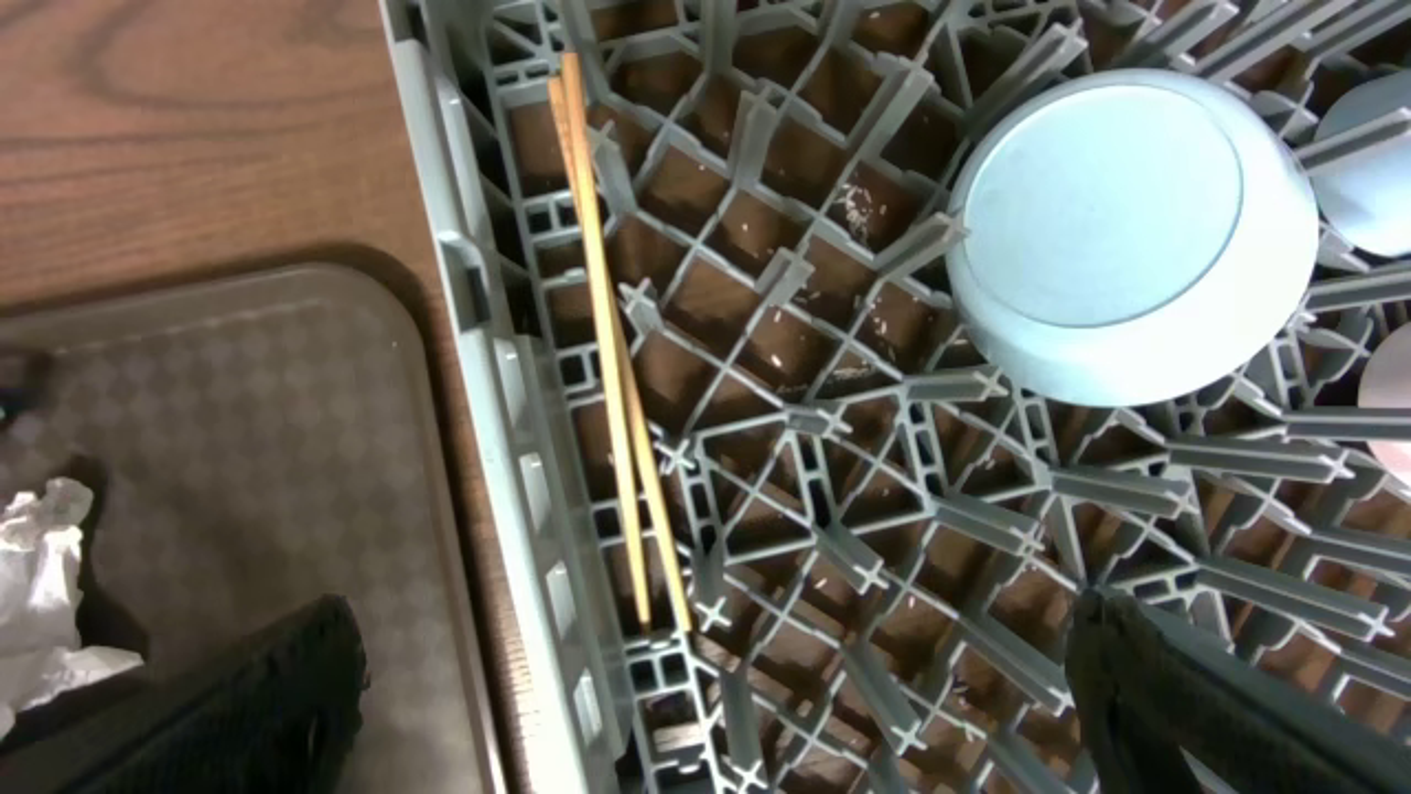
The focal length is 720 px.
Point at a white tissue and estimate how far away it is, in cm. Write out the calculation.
Location: (47, 664)
Opposite edges: (70, 481), (70, 689)
Span in pixels = 689 - 481 = 208 px
Actual span ≈ 8.9 cm
Depth = focal length × actual span / span in pixels = 720 × 8.9 / 208 = 30.8 cm
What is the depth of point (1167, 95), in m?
0.22
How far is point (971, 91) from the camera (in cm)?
30.8
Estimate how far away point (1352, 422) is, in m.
0.28
